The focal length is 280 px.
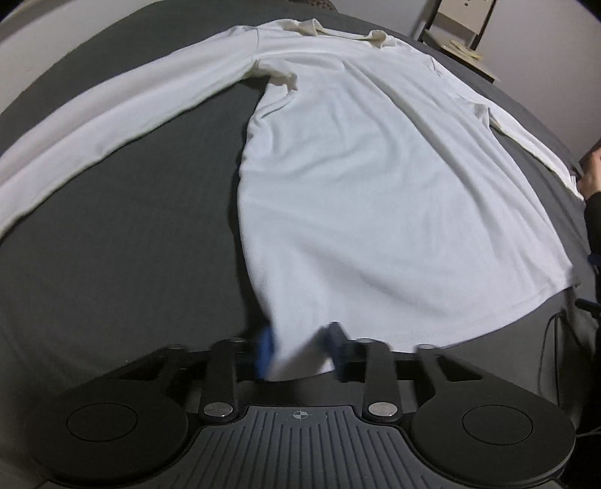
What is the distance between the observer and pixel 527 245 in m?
0.264

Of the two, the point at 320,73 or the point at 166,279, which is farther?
the point at 320,73

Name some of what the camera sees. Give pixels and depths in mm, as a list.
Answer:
- dark grey sheet (131, 264): 181 mm
- white long-sleeved shirt (376, 180): 246 mm

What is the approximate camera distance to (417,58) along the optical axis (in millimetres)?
450

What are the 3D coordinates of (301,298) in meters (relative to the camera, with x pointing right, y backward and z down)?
(-0.002, -0.165, 0.020)

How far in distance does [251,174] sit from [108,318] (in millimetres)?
148

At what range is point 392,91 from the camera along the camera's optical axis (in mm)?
340

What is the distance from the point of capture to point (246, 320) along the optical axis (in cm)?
18.5

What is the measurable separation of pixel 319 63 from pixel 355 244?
29.5 centimetres

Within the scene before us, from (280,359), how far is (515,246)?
281 millimetres

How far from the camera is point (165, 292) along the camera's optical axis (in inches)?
7.06

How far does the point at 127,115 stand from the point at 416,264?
30.1 centimetres

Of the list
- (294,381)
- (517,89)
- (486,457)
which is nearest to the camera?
(486,457)

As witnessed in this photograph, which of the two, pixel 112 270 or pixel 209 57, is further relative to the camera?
pixel 209 57

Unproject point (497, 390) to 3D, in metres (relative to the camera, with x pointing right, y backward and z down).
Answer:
(0.055, -0.061, 0.036)

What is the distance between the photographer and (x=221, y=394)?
68mm

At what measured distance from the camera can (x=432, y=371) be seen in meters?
0.078

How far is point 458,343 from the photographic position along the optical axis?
0.187 m
